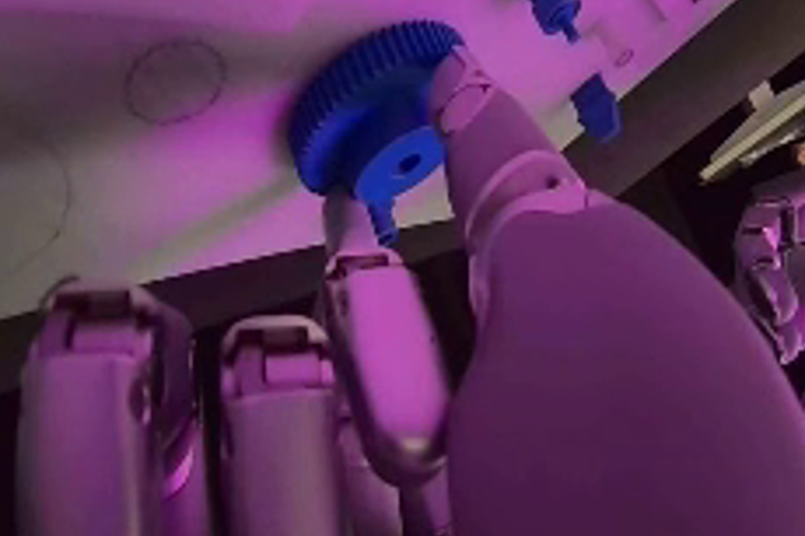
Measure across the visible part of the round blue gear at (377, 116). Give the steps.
Real size: about 5.5 cm
Endpoints: (328, 192), (439, 22)
Size in pixels = sqrt((439 - 328)^2 + (192 - 22)^2) = 203 px
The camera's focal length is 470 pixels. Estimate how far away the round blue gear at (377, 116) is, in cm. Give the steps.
Distance = focal length * real size / size in pixels = 470 * 5.5 / 203 = 12.7 cm
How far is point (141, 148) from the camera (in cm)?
9.9
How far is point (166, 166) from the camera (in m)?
0.11
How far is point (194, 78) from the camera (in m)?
0.09
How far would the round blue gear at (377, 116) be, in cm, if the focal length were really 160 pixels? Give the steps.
Distance = focal length * real size / size in pixels = 160 * 5.5 / 203 = 4.3 cm
